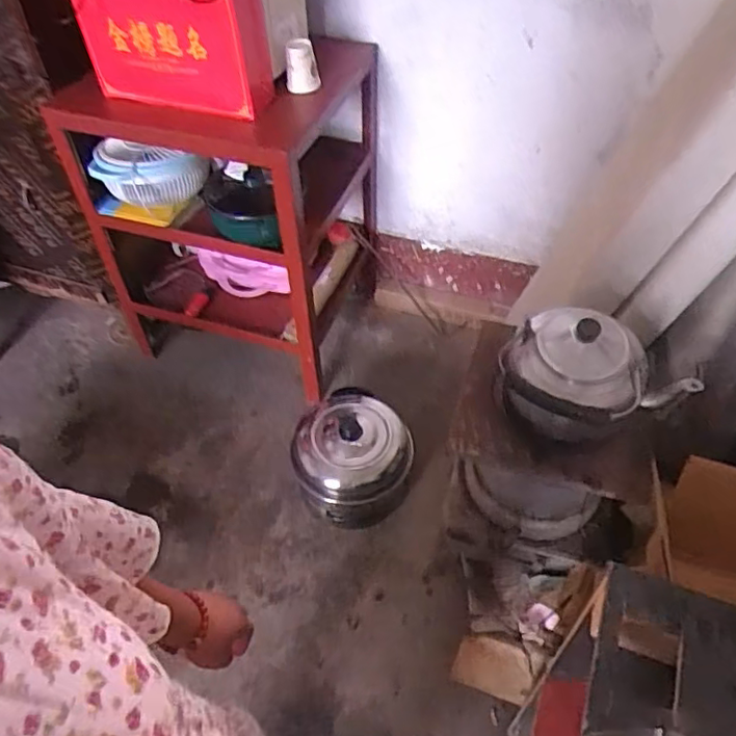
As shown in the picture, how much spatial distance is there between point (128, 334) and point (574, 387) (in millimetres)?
1369

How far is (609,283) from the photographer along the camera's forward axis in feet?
4.136

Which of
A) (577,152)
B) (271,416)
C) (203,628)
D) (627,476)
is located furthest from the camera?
(271,416)

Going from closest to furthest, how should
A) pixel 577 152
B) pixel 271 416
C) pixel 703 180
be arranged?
pixel 703 180 < pixel 577 152 < pixel 271 416

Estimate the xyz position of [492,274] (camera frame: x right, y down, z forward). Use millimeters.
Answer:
(342, -256, 1790)

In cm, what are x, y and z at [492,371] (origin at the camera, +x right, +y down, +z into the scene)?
(23.6, 0.7, 123.2)

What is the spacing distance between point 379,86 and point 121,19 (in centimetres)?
58.6

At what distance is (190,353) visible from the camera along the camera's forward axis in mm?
1908

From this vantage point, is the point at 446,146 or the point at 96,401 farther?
the point at 96,401

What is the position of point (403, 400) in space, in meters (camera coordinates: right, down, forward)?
(0.095, 0.087, 1.721)

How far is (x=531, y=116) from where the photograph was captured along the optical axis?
1433 mm

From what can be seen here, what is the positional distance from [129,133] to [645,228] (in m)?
1.013

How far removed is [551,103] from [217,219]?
771 millimetres

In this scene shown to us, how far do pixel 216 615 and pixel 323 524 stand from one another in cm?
91.1

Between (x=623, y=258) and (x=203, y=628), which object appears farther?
(x=623, y=258)

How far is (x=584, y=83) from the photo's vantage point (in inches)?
52.80

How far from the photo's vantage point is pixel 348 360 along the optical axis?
1.841m

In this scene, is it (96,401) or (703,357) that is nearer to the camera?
(703,357)

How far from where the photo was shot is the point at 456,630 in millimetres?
1408

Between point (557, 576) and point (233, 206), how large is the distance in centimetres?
105.7

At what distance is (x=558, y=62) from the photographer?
132.0 centimetres

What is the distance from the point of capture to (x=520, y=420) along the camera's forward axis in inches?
44.51

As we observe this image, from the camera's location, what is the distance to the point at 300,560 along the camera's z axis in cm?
150.9
